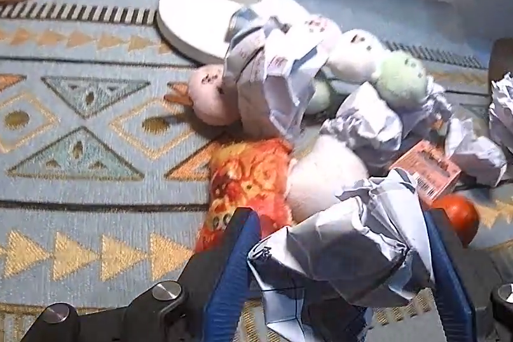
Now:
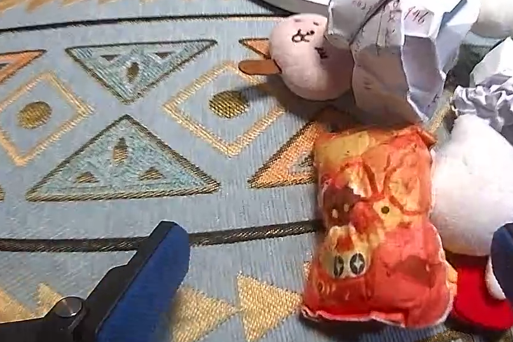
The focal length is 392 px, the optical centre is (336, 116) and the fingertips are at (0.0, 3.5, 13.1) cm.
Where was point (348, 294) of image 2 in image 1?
[220, 239]
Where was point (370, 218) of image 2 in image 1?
[238, 191]
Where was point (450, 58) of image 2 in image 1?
[305, 92]
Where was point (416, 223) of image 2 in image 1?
[270, 197]
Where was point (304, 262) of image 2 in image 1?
[198, 229]
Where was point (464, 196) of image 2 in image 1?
[312, 186]
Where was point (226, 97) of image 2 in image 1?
[154, 121]
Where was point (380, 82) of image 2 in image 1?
[255, 109]
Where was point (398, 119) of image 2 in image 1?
[268, 135]
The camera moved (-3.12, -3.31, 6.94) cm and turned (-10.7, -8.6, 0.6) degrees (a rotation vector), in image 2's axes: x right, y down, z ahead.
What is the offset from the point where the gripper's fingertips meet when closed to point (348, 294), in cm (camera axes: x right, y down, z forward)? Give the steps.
Match in image 1: (220, 239)
Lens distortion: significant, but it mostly cancels in the depth
Without the rotation = (220, 239) rotated by (10.7, 8.6, -0.6) degrees = (286, 160)
Shift in y = 160 - 294 = -134 px
Pixels from centre = 160 - 116 = 44 px
Depth = (focal length · move down - pixels from centre · move ahead) / shift = (392 · (-3.31) - 44 · 6.94) / (-134) = (-1297.52 - 305.36) / (-134) = -1602.88 / (-134) = 12.0 cm
Right of the camera ≈ 0.4 cm
Down from the camera ≈ 5.8 cm
Offset = (right, down, depth) - fingertips = (0.4, 5.8, 12.0) - (0.0, 3.5, 13.1) = (0.4, 2.3, -1.1) cm
Between the fingers? no
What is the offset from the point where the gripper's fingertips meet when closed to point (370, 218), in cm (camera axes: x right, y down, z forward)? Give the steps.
Match in image 1: (238, 191)
Lens distortion: small
Without the rotation = (238, 191) rotated by (10.7, 8.6, -0.6) degrees = (300, 117)
Shift in y = 117 - 218 = -101 px
Pixels from centre = 117 - 116 = 1 px
Depth = (focal length · move down - pixels from centre · move ahead) / shift = (392 · (-3.31) - 1 · 6.94) / (-101) = (-1297.52 - 6.94) / (-101) = -1304.46 / (-101) = 12.9 cm
Right of the camera = (x - centre x) · depth / focal length = (370 - 336) · 12.9 / 392 = 1.1 cm
Down from the camera = (y - centre y) · depth / focal length = (218 - 116) · 12.9 / 392 = 3.4 cm
Offset = (right, down, depth) - fingertips = (1.1, 3.4, 12.9) - (0.0, 3.5, 13.1) = (1.1, -0.1, -0.2) cm
Between the fingers? yes
